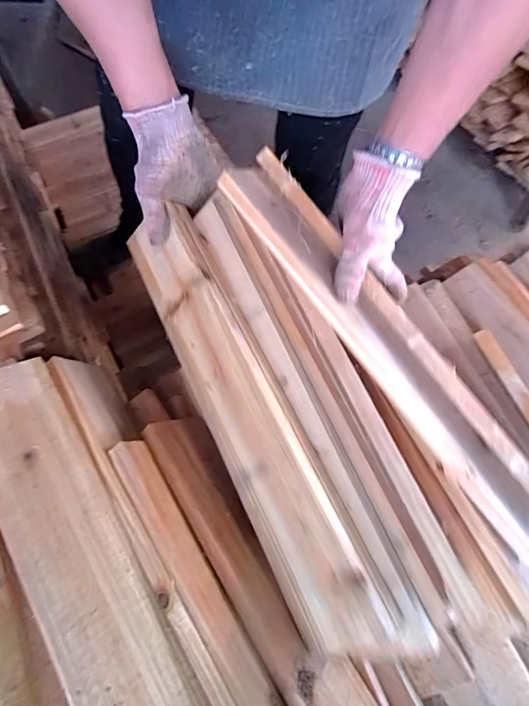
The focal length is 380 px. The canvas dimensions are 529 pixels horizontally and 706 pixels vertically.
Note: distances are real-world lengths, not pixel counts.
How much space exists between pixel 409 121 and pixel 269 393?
0.277m

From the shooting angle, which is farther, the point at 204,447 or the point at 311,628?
the point at 204,447

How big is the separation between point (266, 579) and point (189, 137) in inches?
18.41

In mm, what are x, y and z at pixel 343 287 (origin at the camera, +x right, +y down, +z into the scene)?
(80, -66, 383)

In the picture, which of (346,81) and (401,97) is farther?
(346,81)

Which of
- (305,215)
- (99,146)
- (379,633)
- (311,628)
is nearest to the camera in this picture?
(379,633)

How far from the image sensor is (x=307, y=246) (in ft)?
1.325

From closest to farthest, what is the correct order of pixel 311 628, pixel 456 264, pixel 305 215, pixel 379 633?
pixel 379 633 → pixel 311 628 → pixel 305 215 → pixel 456 264

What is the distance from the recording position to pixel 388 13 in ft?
1.287

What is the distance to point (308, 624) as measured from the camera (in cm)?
33.2

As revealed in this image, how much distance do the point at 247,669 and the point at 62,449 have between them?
0.247m

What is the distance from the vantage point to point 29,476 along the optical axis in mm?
337

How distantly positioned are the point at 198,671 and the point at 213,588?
0.188ft

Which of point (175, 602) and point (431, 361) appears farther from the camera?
point (431, 361)

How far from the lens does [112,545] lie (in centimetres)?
33.2

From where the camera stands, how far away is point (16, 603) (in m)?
0.322

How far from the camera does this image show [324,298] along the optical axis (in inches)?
15.10

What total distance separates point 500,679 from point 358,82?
0.637 m

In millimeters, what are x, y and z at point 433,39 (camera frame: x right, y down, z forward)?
(137, -253, 304)

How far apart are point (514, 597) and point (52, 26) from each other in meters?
2.349

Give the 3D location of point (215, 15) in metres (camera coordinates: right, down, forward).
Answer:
(-0.058, -0.401, 0.448)

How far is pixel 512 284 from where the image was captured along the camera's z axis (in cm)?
62.2

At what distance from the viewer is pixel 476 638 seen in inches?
14.29
